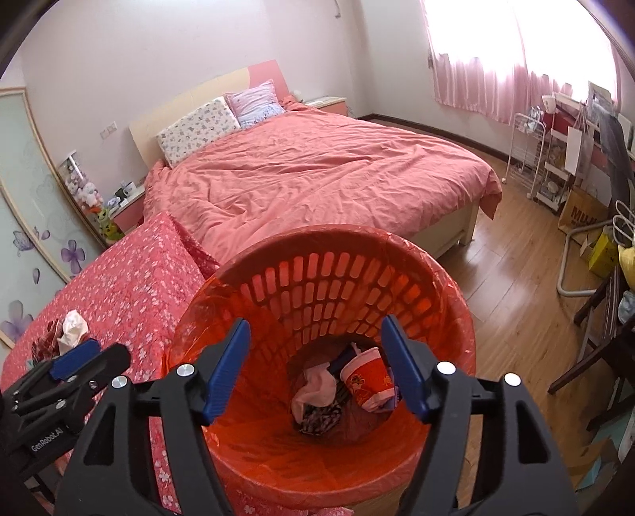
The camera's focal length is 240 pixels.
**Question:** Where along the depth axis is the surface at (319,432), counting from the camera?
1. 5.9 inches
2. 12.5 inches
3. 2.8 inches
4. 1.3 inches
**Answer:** 2.

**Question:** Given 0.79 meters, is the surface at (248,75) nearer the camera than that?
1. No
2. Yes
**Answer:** 1.

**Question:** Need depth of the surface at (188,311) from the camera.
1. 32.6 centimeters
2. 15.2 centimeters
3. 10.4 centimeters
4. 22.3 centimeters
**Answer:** 4.

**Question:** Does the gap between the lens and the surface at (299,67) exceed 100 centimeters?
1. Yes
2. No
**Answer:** 1.

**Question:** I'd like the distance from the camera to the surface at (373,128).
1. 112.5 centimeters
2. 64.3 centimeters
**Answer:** 1.

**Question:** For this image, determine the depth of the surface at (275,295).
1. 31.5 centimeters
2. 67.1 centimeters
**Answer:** 1.

